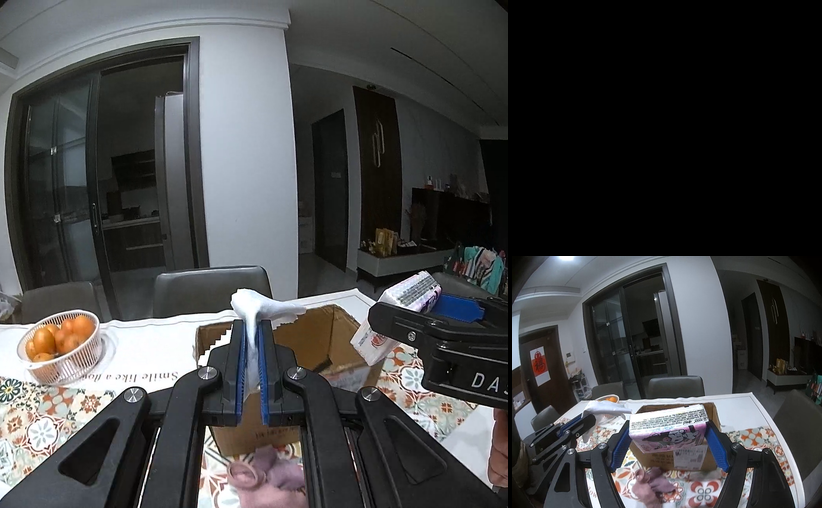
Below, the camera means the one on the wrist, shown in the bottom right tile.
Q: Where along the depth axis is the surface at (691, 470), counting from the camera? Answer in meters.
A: Roughly 0.280 m.
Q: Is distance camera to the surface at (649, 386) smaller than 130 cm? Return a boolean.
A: True
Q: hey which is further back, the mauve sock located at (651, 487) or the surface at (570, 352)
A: The surface at (570, 352).
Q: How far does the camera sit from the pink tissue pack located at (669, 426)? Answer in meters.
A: Roughly 0.095 m.
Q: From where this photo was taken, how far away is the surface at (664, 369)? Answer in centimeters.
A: Roughly 351.4 cm.
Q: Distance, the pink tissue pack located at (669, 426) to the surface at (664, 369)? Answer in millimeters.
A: Roughly 3478 mm.
